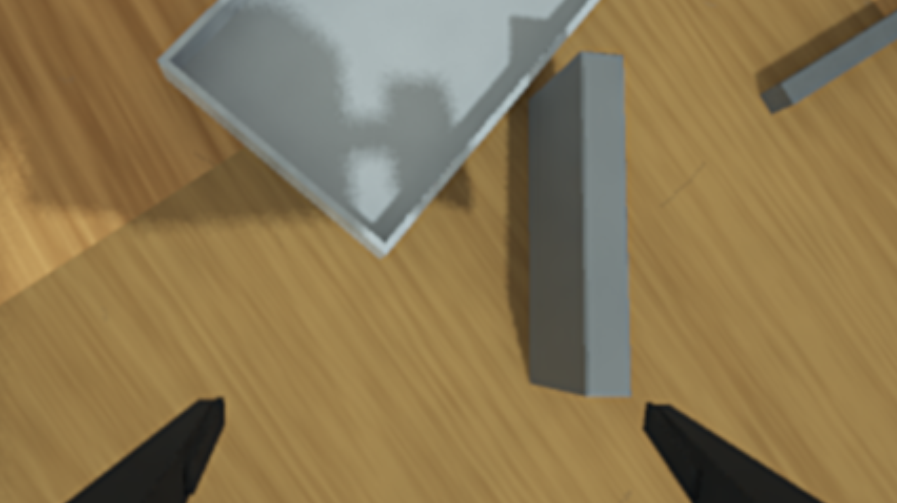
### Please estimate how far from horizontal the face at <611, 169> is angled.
about 0°

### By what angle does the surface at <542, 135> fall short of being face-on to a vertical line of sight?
about 90°

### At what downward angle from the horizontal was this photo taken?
about 76°

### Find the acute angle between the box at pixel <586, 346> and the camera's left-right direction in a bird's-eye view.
about 89°

